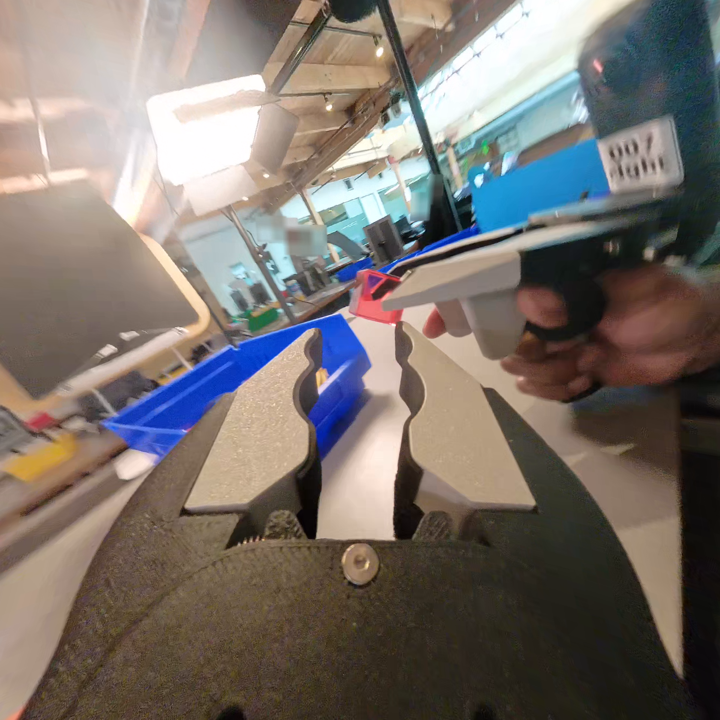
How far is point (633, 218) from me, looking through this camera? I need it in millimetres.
I'd estimate 135 millimetres.
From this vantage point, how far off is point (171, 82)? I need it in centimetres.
About 264.9 centimetres from the camera.
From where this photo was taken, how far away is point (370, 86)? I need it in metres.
Looks like 4.925 metres.
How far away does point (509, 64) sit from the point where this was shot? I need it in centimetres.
The depth is 464.0 centimetres.
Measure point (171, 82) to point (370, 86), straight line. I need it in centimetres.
They're about 355.6 centimetres apart.
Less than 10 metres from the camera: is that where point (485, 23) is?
Yep.
